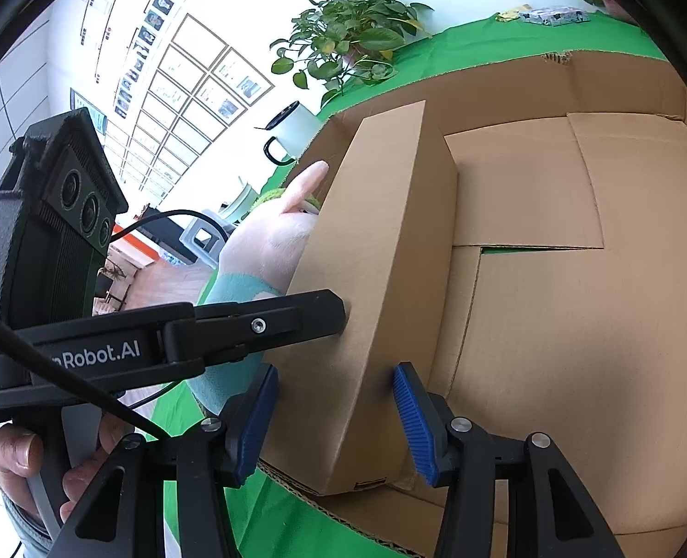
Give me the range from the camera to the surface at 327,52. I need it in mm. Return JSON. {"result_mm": 651}
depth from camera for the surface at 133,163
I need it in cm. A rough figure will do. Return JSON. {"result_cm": 211}
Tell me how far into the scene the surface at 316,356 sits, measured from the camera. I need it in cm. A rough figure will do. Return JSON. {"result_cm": 12}
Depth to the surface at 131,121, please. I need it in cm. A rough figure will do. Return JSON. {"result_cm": 155}
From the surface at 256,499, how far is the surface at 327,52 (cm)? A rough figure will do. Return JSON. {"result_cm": 99}
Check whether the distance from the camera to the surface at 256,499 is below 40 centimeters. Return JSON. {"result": true}
